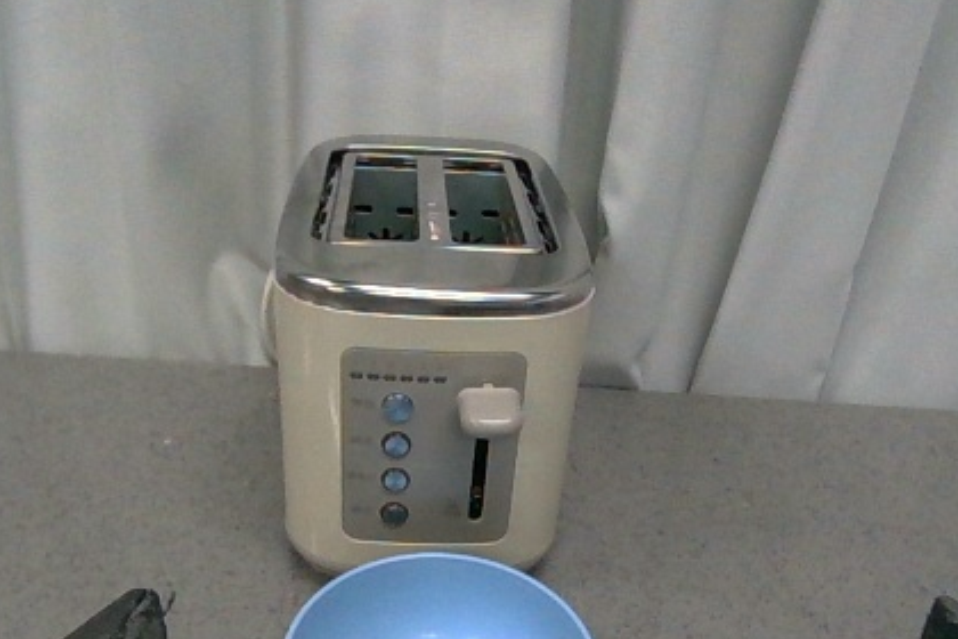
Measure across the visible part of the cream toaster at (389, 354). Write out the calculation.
True size ≈ 14.4 cm
Edge pixels: (277, 354), (580, 354)
Size in pixels = 580 - 277 = 303 px
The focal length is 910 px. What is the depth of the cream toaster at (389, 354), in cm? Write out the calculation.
Depth = focal length × true size / size in pixels = 910 × 14.4 / 303 = 43.2 cm
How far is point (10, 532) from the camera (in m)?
0.529
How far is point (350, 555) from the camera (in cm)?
47.7
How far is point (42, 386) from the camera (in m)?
0.671
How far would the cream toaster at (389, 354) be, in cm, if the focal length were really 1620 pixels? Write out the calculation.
Depth = focal length × true size / size in pixels = 1620 × 14.4 / 303 = 77.0 cm
